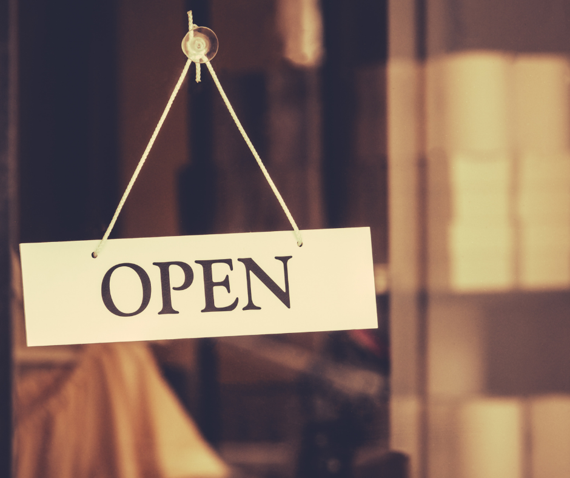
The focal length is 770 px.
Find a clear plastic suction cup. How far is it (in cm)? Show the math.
Position in the image: (200, 44)
Edge pixels: (191, 60), (209, 28)
Span in the image = √((209 - 191)² + (60 - 28)²) = 37 px
Physical span ≈ 3.1 cm
Depth = focal length · physical span / span in the image = 770 · 3.1 / 37 = 64.5 cm
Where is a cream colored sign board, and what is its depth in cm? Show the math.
Position in the image: (199, 286)
Edge pixels: (25, 295), (372, 278)
Span in the image = √((372 - 25)² + (295 - 278)²) = 347 px
Physical span ≈ 29.5 cm
Depth = focal length · physical span / span in the image = 770 · 29.5 / 347 = 65.5 cm
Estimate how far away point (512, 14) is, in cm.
68.0
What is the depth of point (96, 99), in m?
0.67
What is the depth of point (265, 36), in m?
0.68
